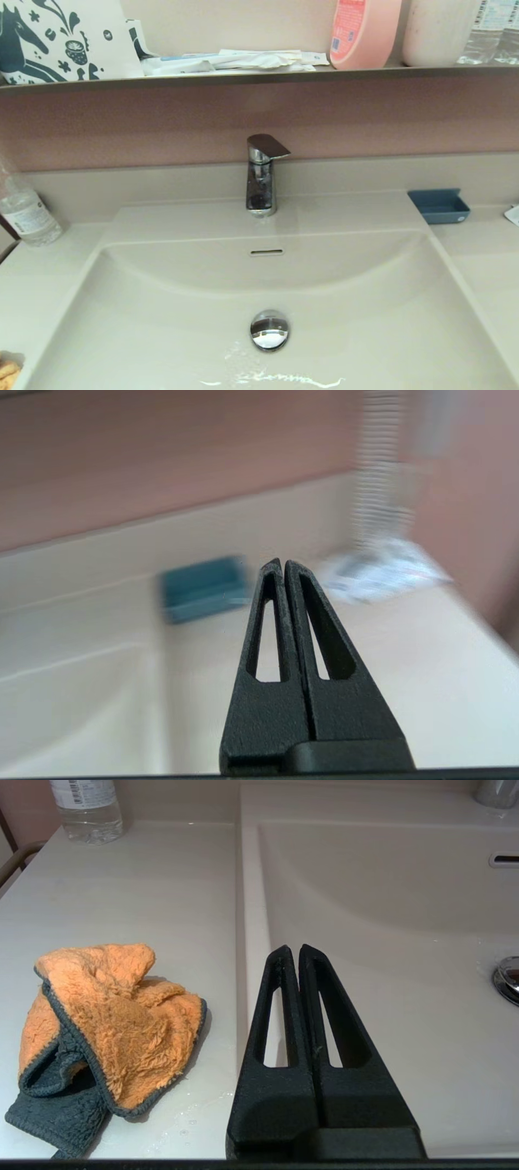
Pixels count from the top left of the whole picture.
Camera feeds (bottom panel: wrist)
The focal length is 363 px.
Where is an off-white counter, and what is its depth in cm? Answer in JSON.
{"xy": [140, 896], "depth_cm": 35.8}
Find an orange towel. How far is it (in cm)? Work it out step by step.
Position in the image: (112, 1025)
Edge pixels: (21, 1035), (185, 1068)
Size in pixels = sqrt((185 - 21)^2 + (1068 - 1035)^2) = 167 px
True size: about 8.7 cm
Distance from the camera = focal length * true size / size in pixels = 363 * 8.7 / 167 = 18.9 cm
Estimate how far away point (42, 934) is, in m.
0.307
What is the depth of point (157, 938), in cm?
31.2
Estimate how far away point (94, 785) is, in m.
0.411
